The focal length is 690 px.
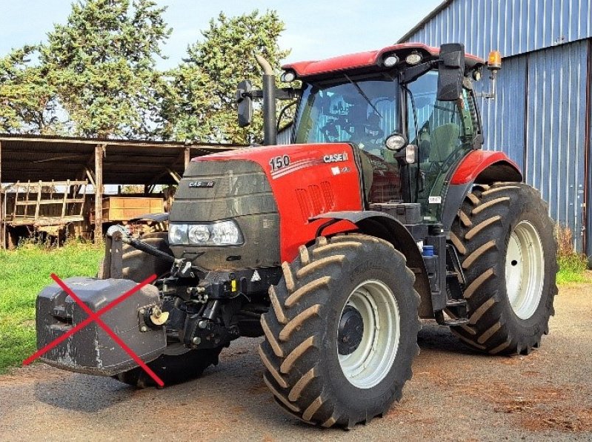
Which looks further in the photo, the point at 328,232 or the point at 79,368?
the point at 328,232

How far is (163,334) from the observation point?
4.29 metres

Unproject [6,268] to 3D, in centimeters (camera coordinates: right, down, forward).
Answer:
(-558, 91, 1329)

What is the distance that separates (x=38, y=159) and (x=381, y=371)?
1733cm

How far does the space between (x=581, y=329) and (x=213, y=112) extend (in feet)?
90.8

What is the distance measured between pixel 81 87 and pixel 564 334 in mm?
27963

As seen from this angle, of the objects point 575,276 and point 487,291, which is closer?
point 487,291

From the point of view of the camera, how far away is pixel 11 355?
661cm

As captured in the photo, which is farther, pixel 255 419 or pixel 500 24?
pixel 500 24

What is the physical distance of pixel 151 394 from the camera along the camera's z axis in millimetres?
5254

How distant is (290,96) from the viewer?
20.2 feet

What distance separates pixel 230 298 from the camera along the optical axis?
462 centimetres

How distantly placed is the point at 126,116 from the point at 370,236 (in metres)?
28.6

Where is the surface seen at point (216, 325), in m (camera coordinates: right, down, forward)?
(-0.53, 0.70, 4.62)

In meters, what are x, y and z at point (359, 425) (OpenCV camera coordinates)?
(0.40, 1.28, 4.34)

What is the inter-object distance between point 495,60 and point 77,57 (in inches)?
1125

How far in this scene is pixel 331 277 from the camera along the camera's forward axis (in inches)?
161

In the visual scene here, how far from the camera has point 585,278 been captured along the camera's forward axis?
1168cm

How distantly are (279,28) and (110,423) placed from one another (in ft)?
106

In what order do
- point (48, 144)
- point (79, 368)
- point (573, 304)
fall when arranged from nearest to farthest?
point (79, 368) < point (573, 304) < point (48, 144)

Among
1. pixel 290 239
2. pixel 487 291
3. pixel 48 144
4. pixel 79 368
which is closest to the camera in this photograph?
pixel 79 368

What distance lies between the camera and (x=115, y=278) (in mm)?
4543

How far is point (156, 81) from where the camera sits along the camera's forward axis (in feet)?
108
